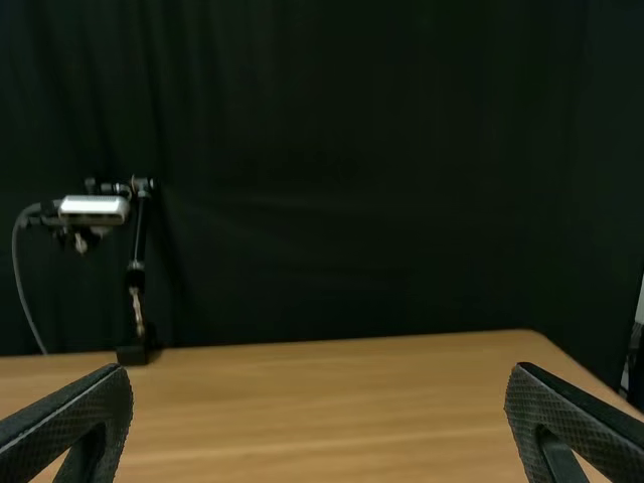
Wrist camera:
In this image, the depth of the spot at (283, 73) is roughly 660 mm.
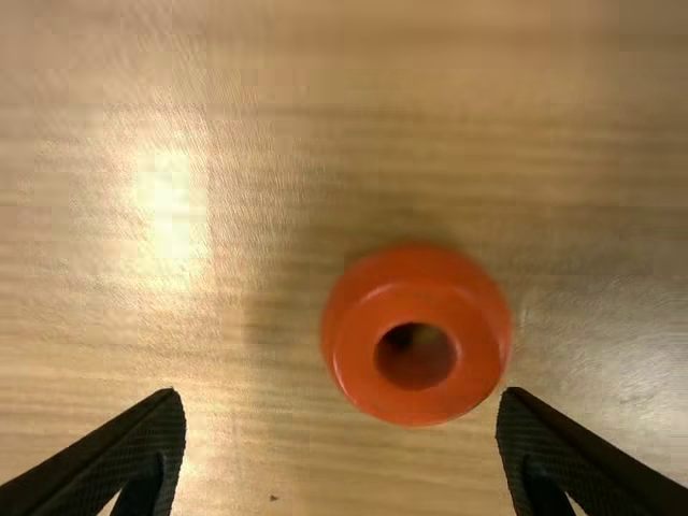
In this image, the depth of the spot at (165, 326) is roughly 116 mm.
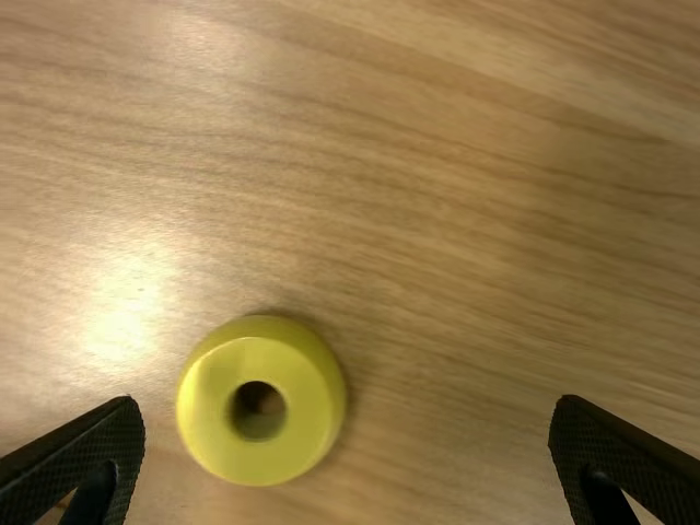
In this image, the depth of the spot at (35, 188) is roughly 131 mm.
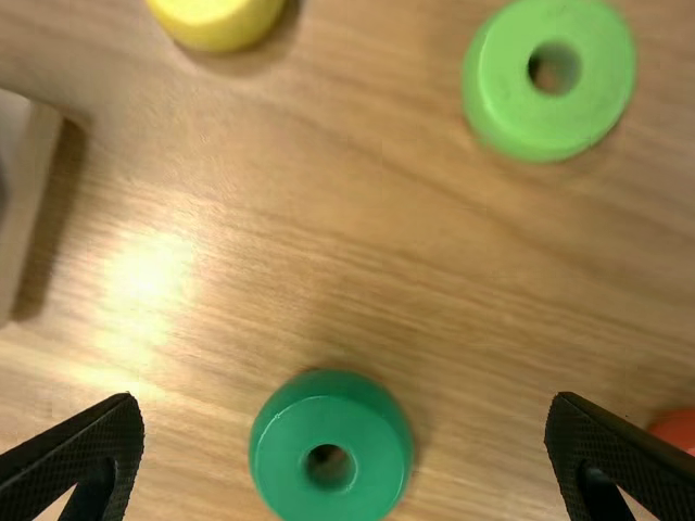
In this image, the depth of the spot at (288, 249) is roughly 155 mm.
